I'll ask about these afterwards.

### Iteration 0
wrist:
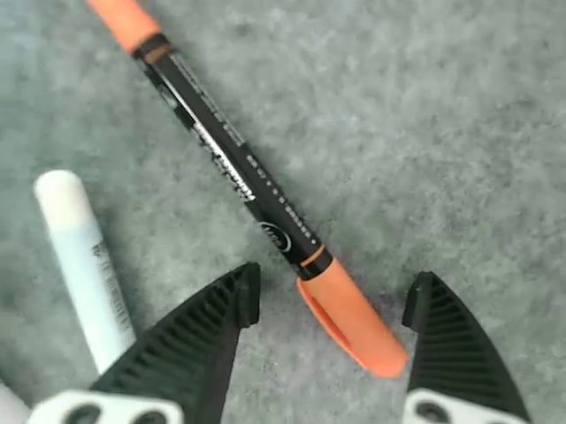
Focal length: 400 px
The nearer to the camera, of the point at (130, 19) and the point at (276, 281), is the point at (130, 19).
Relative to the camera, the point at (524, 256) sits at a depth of 4.8 inches.
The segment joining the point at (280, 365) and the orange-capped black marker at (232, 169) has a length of 2.6 inches.
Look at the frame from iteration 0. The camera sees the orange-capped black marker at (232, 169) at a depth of 4.1 inches.

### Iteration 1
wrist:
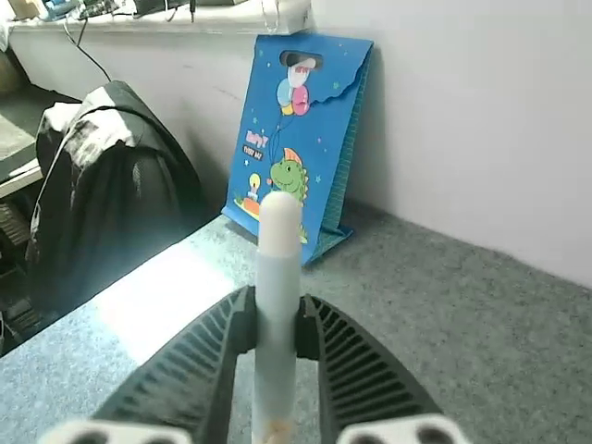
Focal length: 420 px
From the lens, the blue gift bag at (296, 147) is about 20.1 inches away.
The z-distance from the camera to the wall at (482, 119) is 15.7 inches.
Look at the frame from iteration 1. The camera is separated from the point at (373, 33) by 17.0 inches.

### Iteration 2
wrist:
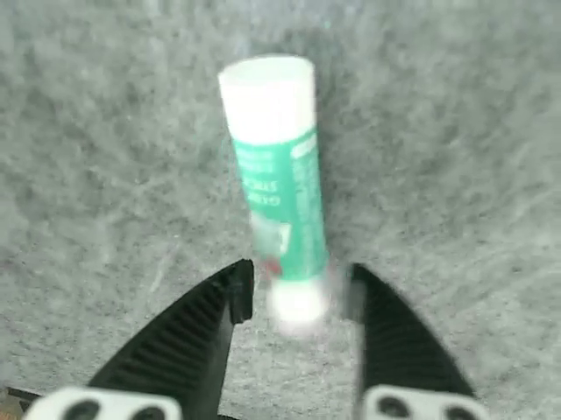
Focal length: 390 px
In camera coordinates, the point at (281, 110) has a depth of 3.3 inches.

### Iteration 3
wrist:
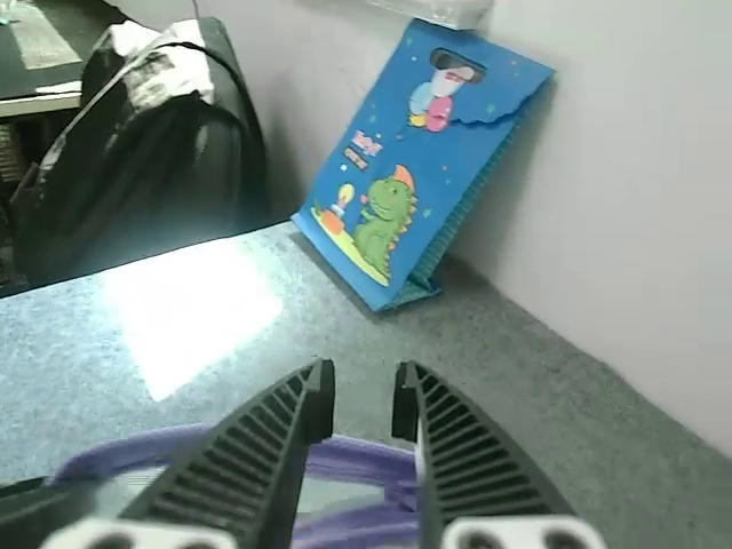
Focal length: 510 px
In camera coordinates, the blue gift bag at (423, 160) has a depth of 19.8 inches.
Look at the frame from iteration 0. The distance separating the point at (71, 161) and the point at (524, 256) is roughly 5.4 inches.
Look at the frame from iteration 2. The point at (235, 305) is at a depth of 4.5 inches.
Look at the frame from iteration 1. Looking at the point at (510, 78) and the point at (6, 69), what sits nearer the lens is the point at (510, 78).
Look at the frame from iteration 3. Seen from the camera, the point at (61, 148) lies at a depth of 30.8 inches.
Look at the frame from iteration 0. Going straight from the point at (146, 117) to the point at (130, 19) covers 1.0 inches.
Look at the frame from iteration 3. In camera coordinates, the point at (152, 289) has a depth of 20.3 inches.
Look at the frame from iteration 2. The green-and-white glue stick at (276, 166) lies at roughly 3.6 inches from the camera.
